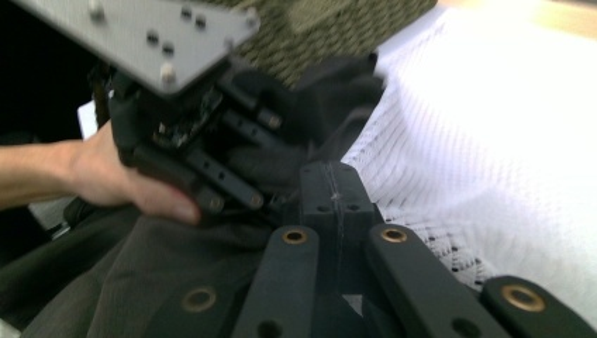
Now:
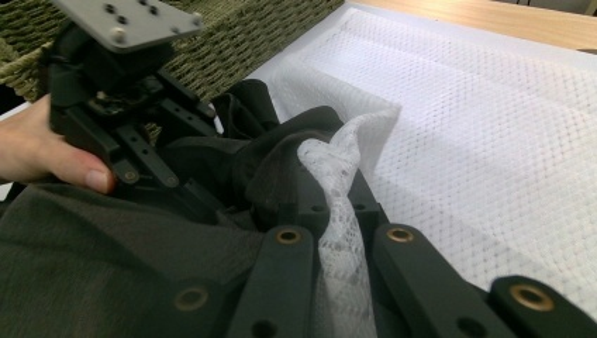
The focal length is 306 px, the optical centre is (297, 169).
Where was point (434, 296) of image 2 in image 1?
on the gripper
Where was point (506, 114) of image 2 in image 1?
out of view
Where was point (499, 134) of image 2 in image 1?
out of view
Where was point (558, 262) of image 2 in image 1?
out of view
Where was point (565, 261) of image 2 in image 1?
out of view
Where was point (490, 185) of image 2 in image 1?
out of view
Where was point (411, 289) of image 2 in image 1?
on the gripper
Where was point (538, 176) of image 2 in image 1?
out of view
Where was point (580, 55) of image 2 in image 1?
out of view
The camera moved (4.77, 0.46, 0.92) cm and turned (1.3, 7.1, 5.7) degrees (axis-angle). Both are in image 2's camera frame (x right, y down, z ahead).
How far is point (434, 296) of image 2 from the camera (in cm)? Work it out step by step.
Same point in image 1: it moves with the camera, so can't triangulate
Estimated depth ≈ 5.2 cm
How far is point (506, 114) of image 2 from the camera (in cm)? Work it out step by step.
Same point in image 1: out of view, so can't triangulate
Estimated depth ≈ 24.9 cm
